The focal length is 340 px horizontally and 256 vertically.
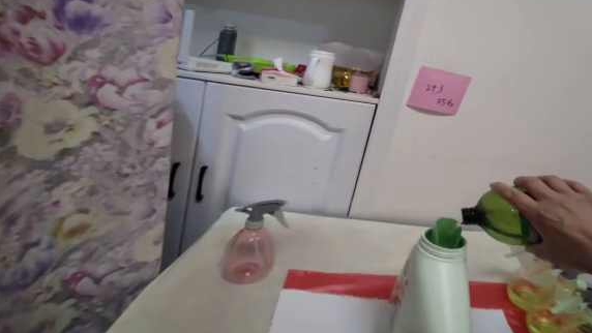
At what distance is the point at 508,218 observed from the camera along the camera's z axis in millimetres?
359

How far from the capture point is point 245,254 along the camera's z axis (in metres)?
0.721

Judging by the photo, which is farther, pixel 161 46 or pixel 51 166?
pixel 51 166

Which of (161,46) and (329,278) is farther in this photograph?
(329,278)

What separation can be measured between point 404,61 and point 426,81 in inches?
3.45

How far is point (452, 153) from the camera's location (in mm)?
867

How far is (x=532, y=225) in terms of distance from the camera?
32.0 cm

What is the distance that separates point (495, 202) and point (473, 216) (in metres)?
0.035

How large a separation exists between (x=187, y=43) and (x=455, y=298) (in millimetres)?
867

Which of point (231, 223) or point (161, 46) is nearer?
point (161, 46)

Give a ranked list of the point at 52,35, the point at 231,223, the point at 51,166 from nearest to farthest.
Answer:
1. the point at 52,35
2. the point at 51,166
3. the point at 231,223

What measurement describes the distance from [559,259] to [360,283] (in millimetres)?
454

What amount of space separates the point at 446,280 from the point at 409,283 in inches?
2.00

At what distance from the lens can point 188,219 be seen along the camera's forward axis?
3.525ft

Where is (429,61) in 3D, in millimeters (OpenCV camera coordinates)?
(314, -329, 719)

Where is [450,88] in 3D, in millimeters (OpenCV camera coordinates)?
(384, -253, 759)

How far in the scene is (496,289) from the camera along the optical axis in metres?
0.692

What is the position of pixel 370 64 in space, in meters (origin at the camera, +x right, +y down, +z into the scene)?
(0.224, -0.420, 0.987)

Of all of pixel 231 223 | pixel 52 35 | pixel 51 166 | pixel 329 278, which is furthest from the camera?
pixel 231 223

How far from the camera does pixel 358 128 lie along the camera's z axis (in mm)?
848

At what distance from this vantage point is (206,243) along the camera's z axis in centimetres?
80.8

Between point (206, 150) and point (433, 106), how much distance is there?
59.9 cm

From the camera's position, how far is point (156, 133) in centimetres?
57.0
